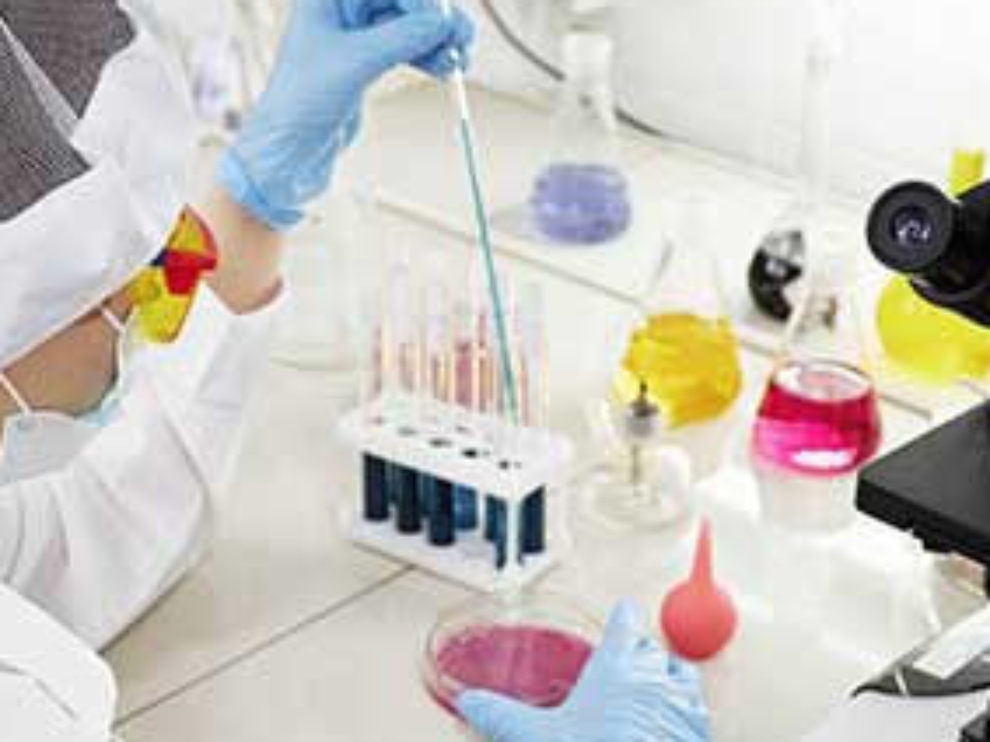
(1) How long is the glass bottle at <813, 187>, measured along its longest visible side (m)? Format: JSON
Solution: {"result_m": 0.18}
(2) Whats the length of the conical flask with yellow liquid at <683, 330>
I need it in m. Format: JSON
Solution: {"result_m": 0.12}
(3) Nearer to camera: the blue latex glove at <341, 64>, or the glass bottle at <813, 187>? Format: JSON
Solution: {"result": "blue latex glove"}
